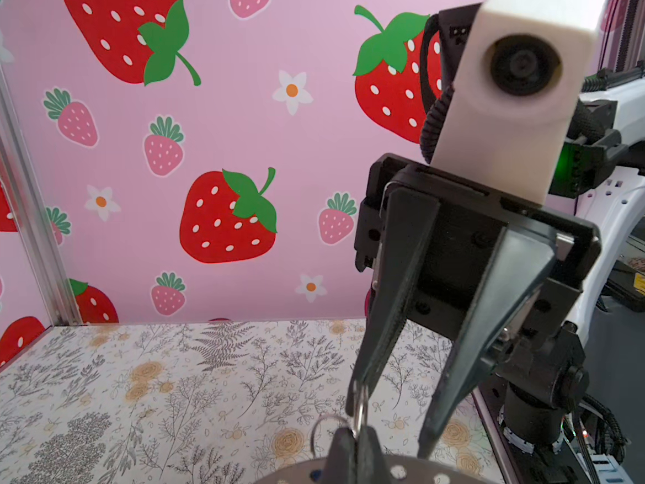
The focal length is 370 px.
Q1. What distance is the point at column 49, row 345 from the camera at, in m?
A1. 0.675 m

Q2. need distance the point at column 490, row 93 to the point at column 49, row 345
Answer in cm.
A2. 78.6 cm

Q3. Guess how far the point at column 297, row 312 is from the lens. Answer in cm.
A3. 74.3 cm

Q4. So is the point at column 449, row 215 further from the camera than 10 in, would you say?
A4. No

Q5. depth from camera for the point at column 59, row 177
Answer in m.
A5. 0.685 m

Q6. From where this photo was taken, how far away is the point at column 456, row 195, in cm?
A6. 15.1 cm

